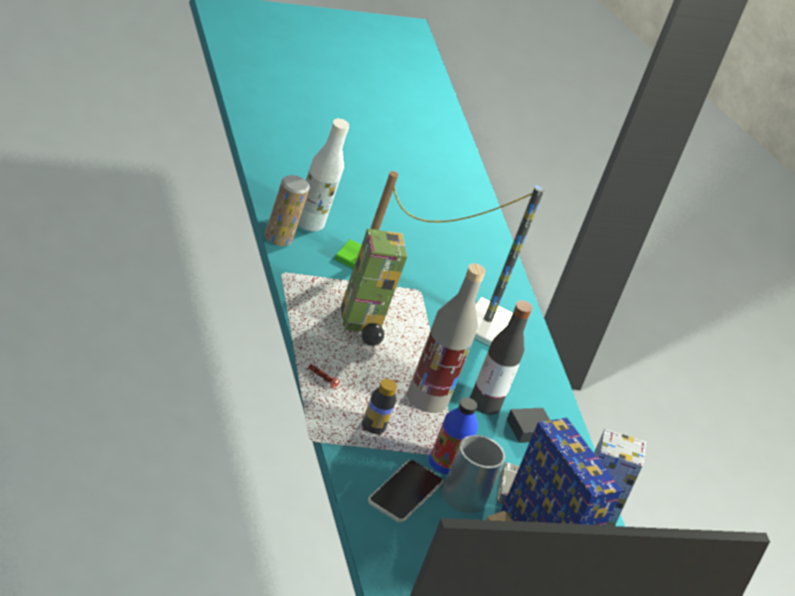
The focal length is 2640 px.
**What's the z-distance of the ball at <373, 334> from the camera? Answer in a sentence.**
I'd say 472 cm.

**Work out how far the phone at <405, 491> is from the camera's viewpoint. Tell me briefly.**
446 cm or so.

**which is deeper the surface at <596, 425> or the bottle at <453, 435>
Answer in a sentence.**
I'd go with the surface at <596, 425>.

**Could you estimate how far the surface at <626, 515> is from the camera? Answer in a sentence.**
The depth is 601 cm.

